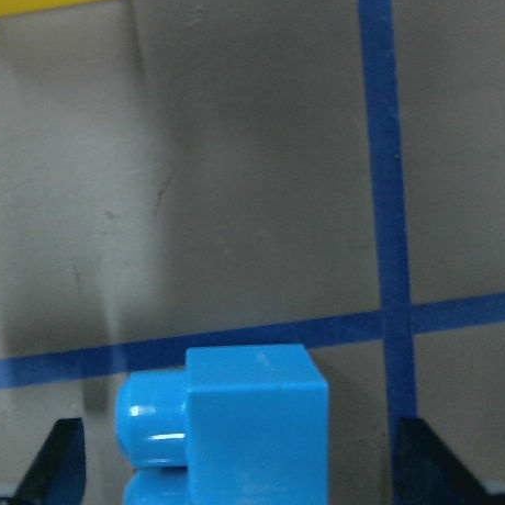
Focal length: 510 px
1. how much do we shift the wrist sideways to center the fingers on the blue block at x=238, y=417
left: 0.3 centimetres
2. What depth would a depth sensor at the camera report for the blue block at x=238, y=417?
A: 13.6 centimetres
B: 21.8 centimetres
A
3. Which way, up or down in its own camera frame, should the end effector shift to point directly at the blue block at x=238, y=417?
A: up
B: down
A
